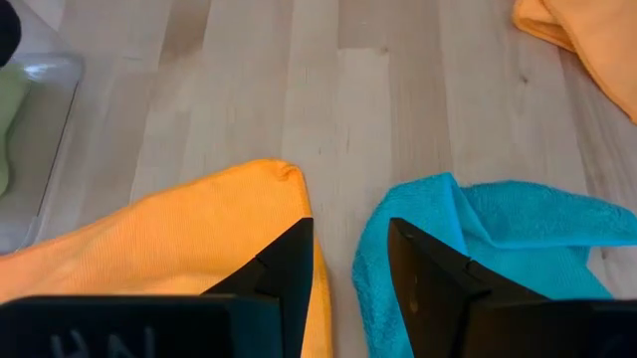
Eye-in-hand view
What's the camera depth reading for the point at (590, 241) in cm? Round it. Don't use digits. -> twenty centimetres
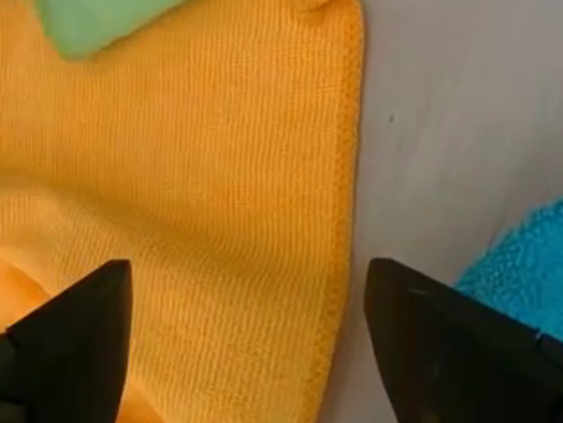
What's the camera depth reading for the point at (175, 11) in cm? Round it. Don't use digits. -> twenty centimetres
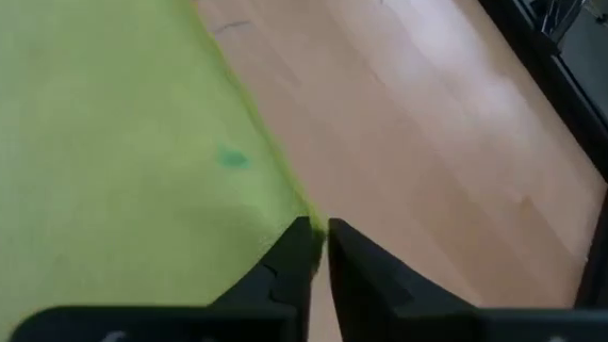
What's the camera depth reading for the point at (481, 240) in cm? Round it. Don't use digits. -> twenty-four centimetres
